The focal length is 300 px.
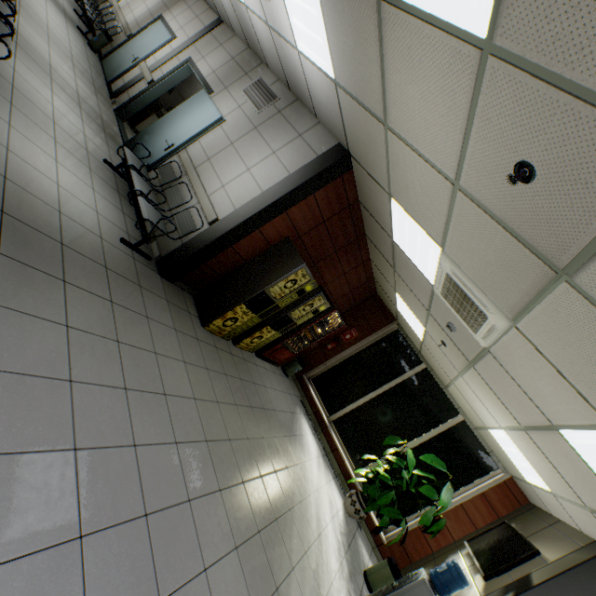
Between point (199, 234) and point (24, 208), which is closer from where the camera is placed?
point (24, 208)

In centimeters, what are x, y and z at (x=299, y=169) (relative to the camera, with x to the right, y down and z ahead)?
(2, -188, 438)

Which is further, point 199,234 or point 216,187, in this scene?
point 216,187

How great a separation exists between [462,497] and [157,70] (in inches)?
468

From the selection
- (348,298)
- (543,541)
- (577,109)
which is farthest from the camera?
(348,298)

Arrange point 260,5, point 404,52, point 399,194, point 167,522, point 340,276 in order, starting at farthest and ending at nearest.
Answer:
point 340,276, point 260,5, point 399,194, point 167,522, point 404,52

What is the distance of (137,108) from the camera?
23.1 ft

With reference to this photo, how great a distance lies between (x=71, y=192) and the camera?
3.56 metres

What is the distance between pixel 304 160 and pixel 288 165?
0.25 meters

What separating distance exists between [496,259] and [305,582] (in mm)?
4095

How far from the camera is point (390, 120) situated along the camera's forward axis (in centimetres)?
276

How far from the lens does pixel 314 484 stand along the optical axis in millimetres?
5418

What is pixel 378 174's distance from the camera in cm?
371

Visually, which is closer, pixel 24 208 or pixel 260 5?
pixel 24 208

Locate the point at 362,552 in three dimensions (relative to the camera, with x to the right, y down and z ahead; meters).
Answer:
(1.25, 4.90, 5.73)

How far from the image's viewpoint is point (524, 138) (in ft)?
5.32

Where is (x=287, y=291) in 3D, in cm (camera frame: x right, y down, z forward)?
(-18, -10, 502)

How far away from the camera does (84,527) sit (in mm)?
1761

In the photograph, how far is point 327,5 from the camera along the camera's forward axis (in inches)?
104

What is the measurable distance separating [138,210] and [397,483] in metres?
7.65

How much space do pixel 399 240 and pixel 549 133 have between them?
287 cm

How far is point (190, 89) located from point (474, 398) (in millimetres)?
9799

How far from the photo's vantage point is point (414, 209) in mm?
3322
